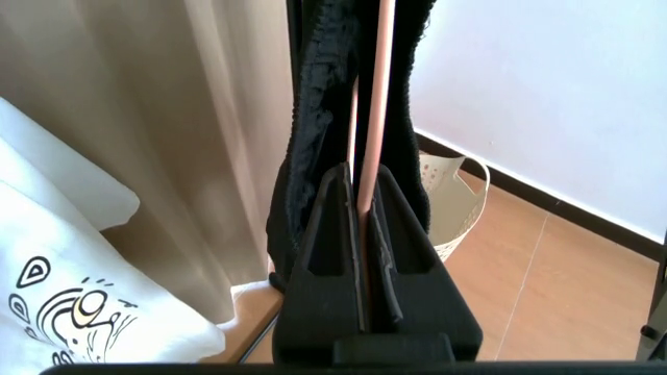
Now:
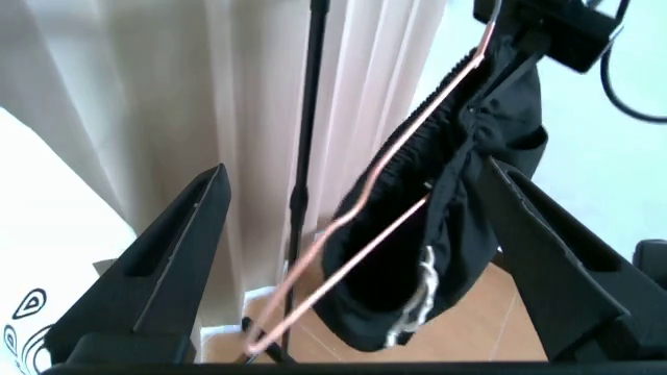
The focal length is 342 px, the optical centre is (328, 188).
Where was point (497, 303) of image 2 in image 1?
[525, 235]
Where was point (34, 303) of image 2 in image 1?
[38, 271]
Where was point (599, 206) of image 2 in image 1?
[635, 121]
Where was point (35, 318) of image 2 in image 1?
[44, 285]
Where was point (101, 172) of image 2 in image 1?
[88, 135]
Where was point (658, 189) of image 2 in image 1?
out of view
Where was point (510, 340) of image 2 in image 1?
[539, 269]
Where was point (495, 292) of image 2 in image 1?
[521, 222]
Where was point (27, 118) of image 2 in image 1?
out of view
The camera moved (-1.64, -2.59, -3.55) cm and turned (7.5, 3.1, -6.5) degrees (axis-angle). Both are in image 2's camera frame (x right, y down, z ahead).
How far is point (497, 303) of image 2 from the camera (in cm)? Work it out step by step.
Same point in image 1: (525, 235)
Lens distortion: small
With the camera's turn undone = (525, 235) rotated by (-7.5, -3.1, 6.5) degrees = (498, 301)
Disparity in y = 301 - 303 = -2 px, too small to triangulate
Estimated depth ≈ 151.8 cm
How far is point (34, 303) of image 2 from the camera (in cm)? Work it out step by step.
Same point in image 1: (38, 271)
Lens distortion: small
With the camera's turn undone = (38, 271) rotated by (-7.5, -3.1, 6.5) degrees = (-18, 288)
Disparity in x = -18 - 34 = -52 px
Pixels from centre = -18 - 328 = -346 px
Depth = (focal length · move right - pixels from centre · move ahead) / disparity = (342 · (-1.64) - (-346) · (-3.55)) / (-52) = (-560.88 - 1228.3) / (-52) = -1789.18 / (-52) = 34.4 cm
